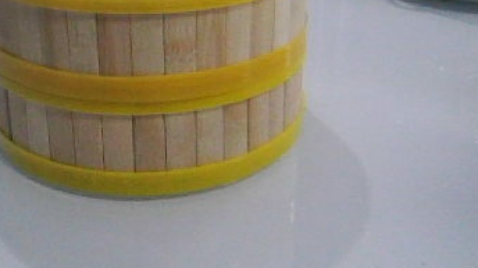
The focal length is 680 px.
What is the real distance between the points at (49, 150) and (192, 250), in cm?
10.7
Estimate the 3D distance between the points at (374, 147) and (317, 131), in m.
0.041
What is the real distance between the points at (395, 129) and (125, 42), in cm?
21.8
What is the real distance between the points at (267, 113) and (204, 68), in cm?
6.1
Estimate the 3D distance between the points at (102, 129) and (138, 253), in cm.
7.2
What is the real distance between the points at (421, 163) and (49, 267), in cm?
24.1
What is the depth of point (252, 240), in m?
0.371
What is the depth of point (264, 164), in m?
0.430
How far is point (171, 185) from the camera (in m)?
0.398
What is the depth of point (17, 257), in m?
0.359
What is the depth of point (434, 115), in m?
0.498
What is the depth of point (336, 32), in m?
0.650
